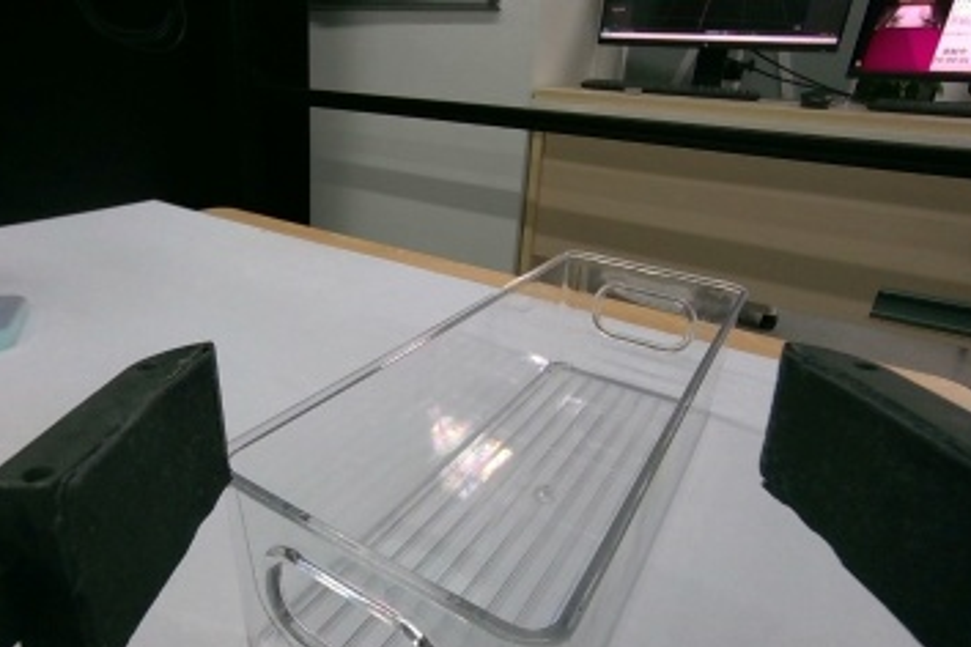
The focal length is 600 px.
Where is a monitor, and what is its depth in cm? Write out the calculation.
Pixel: (648, 28)
Edge pixels: (624, 43), (837, 43)
Size in the image = 837 - 624 = 213 px
Real size ~ 51.7 cm
Distance = focal length * real size / size in the image = 600 * 51.7 / 213 = 145.6 cm
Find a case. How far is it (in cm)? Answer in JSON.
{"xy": [456, 489], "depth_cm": 25.6}
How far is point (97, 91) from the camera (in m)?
1.319
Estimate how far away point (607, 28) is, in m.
1.673
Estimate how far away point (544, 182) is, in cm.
151.3
